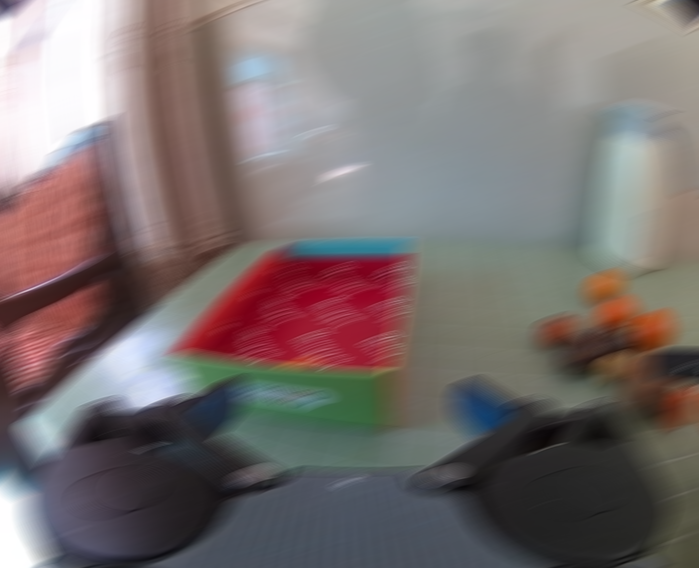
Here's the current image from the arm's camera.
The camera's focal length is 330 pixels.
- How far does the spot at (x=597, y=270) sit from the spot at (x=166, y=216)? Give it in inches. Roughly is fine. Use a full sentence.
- In the real scene, the spot at (x=166, y=216) and the spot at (x=597, y=270) are separated by 31 inches, point to point.
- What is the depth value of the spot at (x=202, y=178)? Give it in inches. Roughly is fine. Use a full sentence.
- The distance between the lens and the spot at (x=202, y=178) is 23 inches.
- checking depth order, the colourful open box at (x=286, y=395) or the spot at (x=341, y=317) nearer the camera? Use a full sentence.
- Out of the colourful open box at (x=286, y=395) and the spot at (x=341, y=317), closest to the camera is the colourful open box at (x=286, y=395).
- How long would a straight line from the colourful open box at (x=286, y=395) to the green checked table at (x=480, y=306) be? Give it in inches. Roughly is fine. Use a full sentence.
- The segment joining the colourful open box at (x=286, y=395) and the green checked table at (x=480, y=306) has a length of 10 inches.
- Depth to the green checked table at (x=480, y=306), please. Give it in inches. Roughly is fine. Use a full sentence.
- The camera is separated from the green checked table at (x=480, y=306) by 14 inches.
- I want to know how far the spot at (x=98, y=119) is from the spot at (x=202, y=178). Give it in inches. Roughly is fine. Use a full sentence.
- The 3D distance between the spot at (x=98, y=119) and the spot at (x=202, y=178) comes to 19 inches.
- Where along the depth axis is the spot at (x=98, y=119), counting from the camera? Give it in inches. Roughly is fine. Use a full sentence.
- The depth at the spot at (x=98, y=119) is 24 inches.
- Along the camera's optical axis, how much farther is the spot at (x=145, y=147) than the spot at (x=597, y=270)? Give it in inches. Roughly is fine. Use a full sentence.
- The depth gap between the spot at (x=597, y=270) and the farther spot at (x=145, y=147) is 4 inches.
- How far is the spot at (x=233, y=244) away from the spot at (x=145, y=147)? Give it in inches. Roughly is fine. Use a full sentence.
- The spot at (x=233, y=244) and the spot at (x=145, y=147) are 12 inches apart.
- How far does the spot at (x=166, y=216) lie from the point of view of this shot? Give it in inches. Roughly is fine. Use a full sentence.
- In camera coordinates, the spot at (x=166, y=216) has a depth of 23 inches.
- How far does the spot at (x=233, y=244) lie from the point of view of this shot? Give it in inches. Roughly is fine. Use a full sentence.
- Looking through the camera, the spot at (x=233, y=244) is about 29 inches away.
